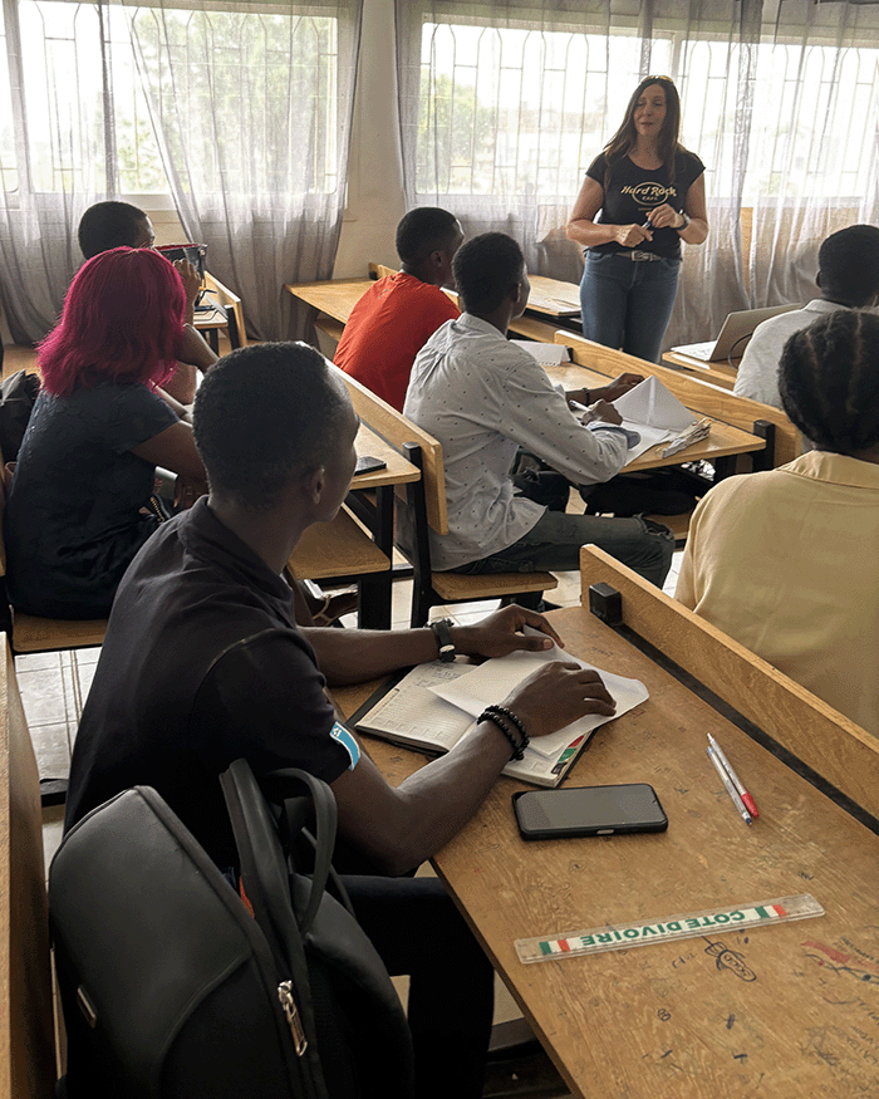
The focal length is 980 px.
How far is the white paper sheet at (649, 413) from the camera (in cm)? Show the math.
Edges: (626, 462), (693, 413)
Actual size across the view: about 24.1 cm
Size in pixels = sqrt((693 - 626)^2 + (462 - 413)^2) = 83 px
Distance = focal length * actual size / size in pixels = 980 * 24.1 / 83 = 284.6 cm
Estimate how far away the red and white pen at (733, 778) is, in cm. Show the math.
Edges: (707, 735), (756, 818)
Actual size across the view: about 11.6 cm
Size in pixels = sqrt((756 - 707)^2 + (818 - 735)^2) = 96 px
Distance = focal length * actual size / size in pixels = 980 * 11.6 / 96 = 118.4 cm
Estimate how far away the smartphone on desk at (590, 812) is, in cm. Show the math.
Edges: (515, 815), (662, 806)
Actual size across the view: about 17.2 cm
Size in pixels = sqrt((662 - 515)^2 + (815 - 806)^2) = 147 px
Distance = focal length * actual size / size in pixels = 980 * 17.2 / 147 = 114.7 cm
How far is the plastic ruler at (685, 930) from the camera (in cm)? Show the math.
Edges: (516, 953), (819, 905)
Actual size across the view: about 30.6 cm
Size in pixels = sqrt((819 - 516)^2 + (953 - 905)^2) = 307 px
Distance = focal length * actual size / size in pixels = 980 * 30.6 / 307 = 97.7 cm
